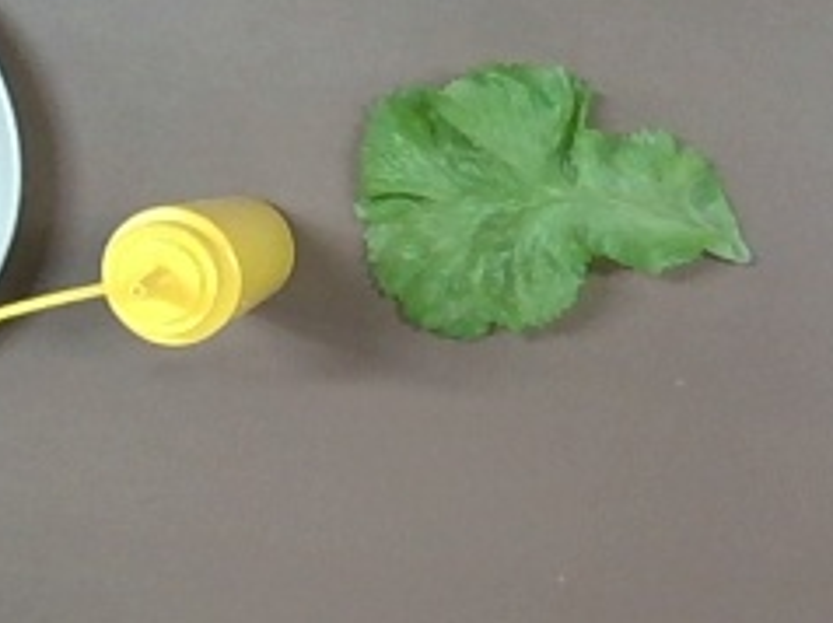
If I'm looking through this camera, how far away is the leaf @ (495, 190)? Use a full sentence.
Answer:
The leaf @ (495, 190) lies at roughly 0.583 m from the camera.
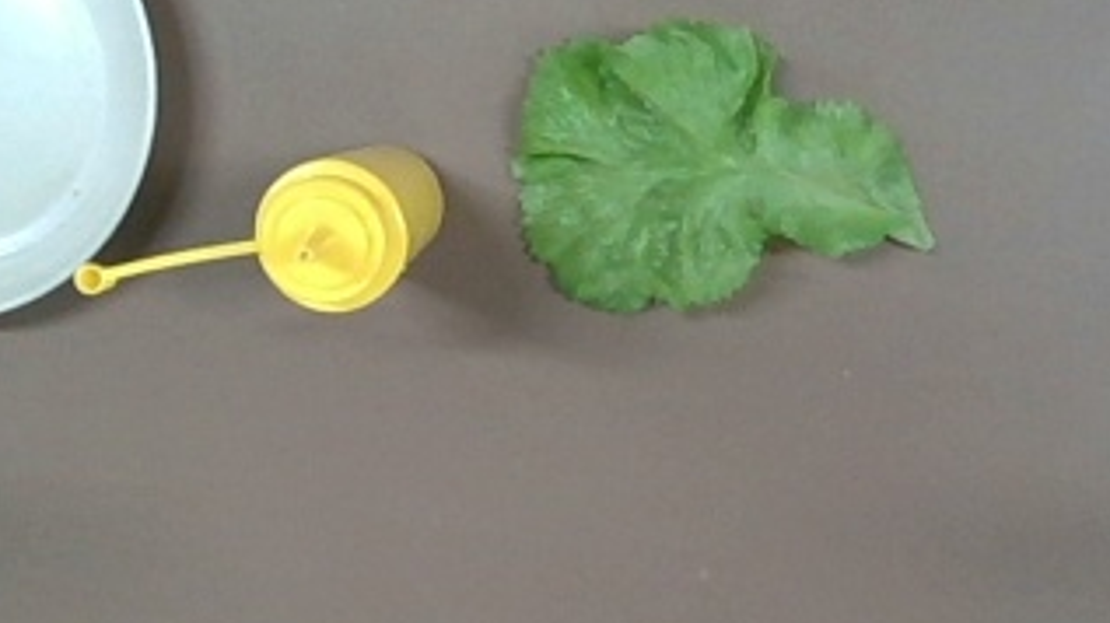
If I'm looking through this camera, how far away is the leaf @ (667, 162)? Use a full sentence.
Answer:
The leaf @ (667, 162) lies at roughly 0.541 m from the camera.
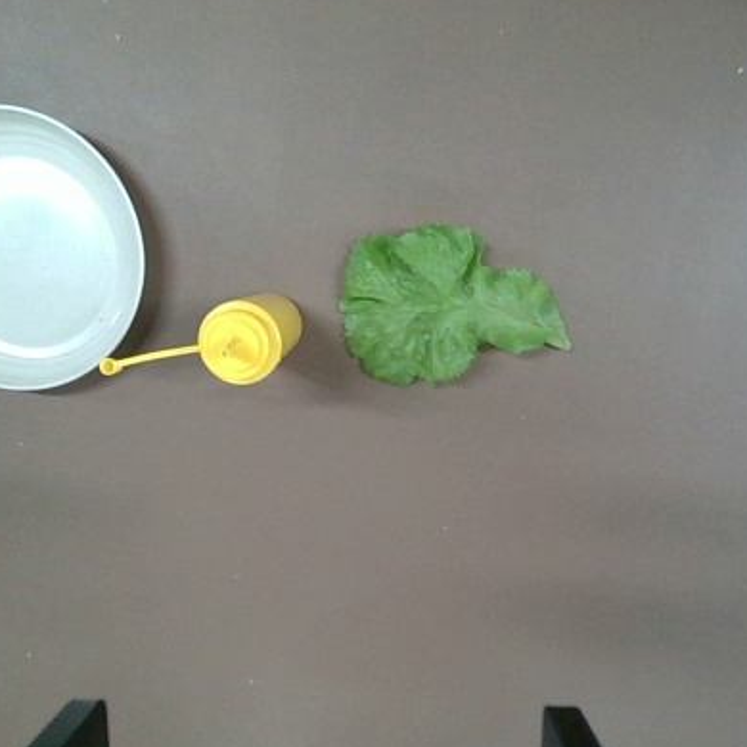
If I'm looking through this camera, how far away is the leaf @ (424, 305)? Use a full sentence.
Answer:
The leaf @ (424, 305) lies at roughly 0.541 m from the camera.
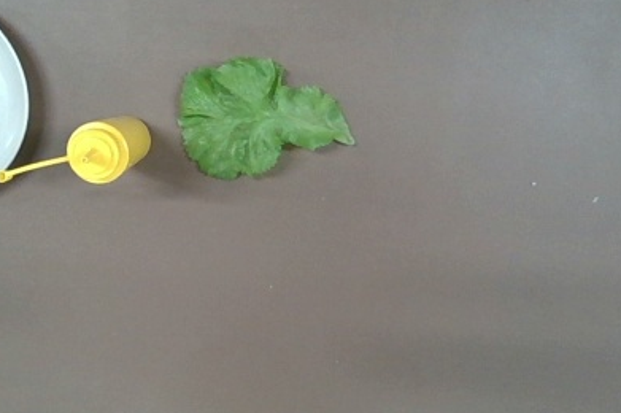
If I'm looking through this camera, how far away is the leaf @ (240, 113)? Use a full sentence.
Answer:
The leaf @ (240, 113) lies at roughly 0.592 m from the camera.
